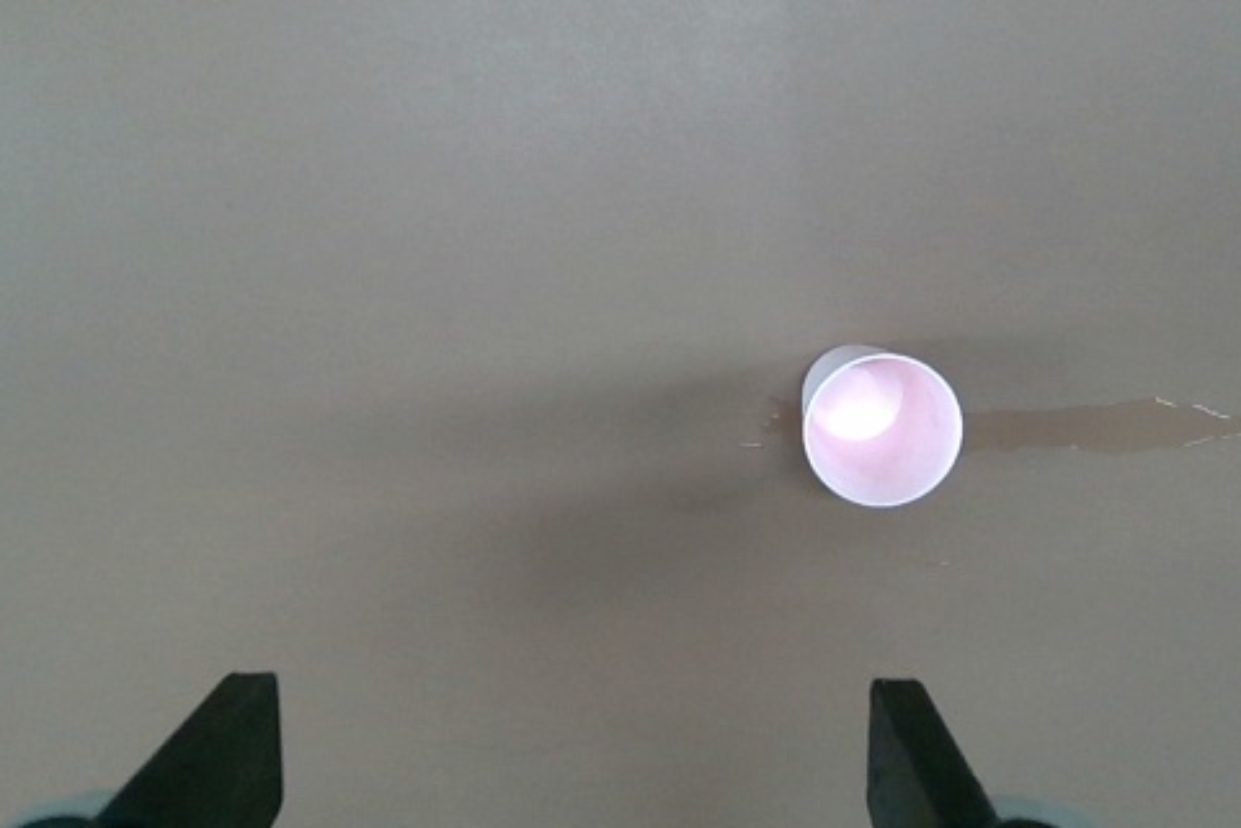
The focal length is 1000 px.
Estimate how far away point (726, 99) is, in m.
0.539
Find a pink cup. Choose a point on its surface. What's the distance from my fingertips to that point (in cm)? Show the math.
Where the fingertips would meet: at (579, 701), depth ~ 16.4 cm
Pink cup: at (878, 414), depth ~ 54.6 cm
Ahead = object depth - fingertip depth = 54.6 - 16.4 = 38.2 cm
Right of the fingertips ~ 13.9 cm
Down from the fingertips ~ -1.3 cm
Straight-line distance = sqrt(ahead**2 + right**2 + down**2) = sqrt(38.2**2 + 13.9**2 + (-1.3)**2) = 40.7 cm
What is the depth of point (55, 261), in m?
0.559
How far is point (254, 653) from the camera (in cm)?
59.5
